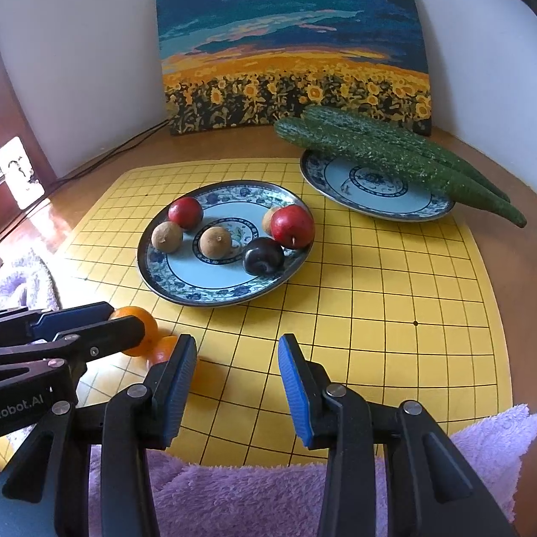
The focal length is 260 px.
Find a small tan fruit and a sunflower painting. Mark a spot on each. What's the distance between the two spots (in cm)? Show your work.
Small tan fruit: at (168, 236), depth: about 20.4 cm
Sunflower painting: at (246, 55), depth: about 33.7 cm
Difference in the image plane: about 35.1 cm
Depth difference = 33.7 - 20.4 = 13.3 cm
Straight-line distance = sqrt(difference in the image plane^2 + depth difference^2) = sqrt(35.1^2 + 13.3^2) = 37.5 cm
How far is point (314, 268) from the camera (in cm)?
19.0
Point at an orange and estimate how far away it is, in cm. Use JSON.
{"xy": [151, 336], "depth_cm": 15.6}
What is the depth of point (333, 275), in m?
0.184
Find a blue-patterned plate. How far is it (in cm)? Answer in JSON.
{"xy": [185, 277], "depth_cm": 20.1}
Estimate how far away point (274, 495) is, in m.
0.088
